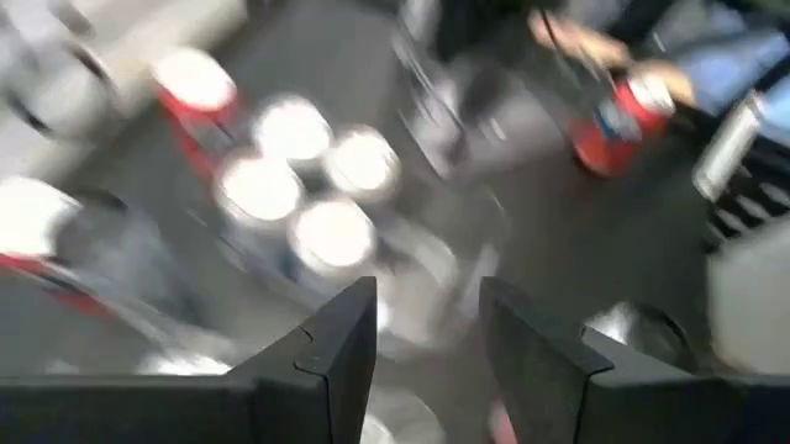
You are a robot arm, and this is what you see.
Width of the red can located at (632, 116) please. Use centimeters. 7.9 cm
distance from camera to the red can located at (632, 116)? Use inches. 19.8 in
